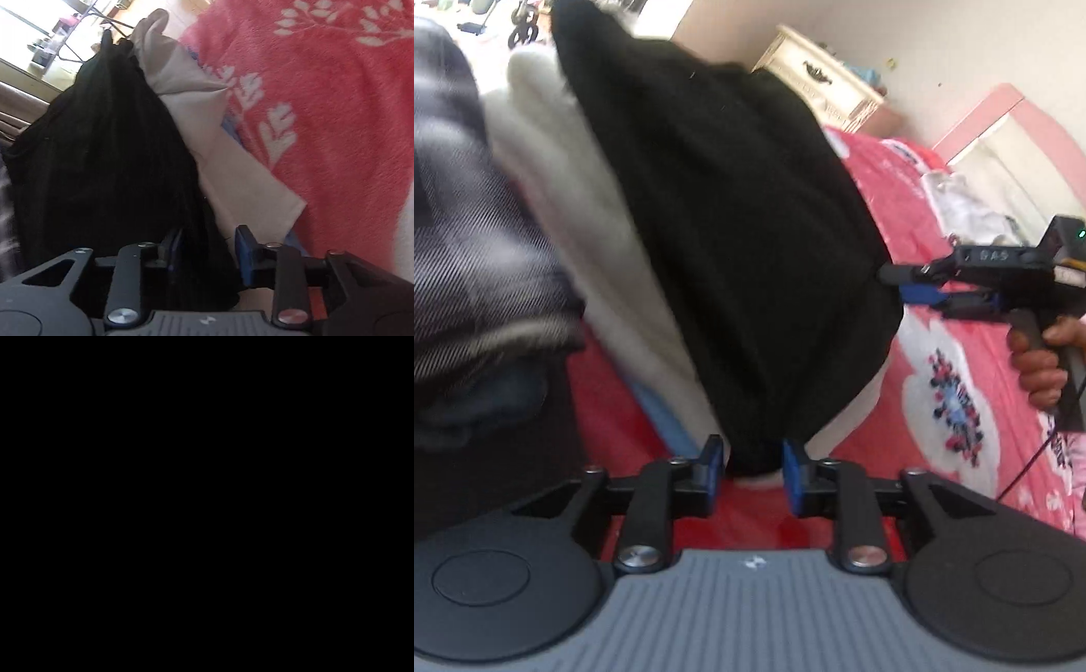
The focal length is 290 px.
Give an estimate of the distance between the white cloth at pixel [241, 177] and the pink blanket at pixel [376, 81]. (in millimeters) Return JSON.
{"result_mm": 107}
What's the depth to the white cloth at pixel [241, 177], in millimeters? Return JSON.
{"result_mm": 184}
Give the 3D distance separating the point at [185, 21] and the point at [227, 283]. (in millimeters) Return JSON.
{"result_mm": 1591}
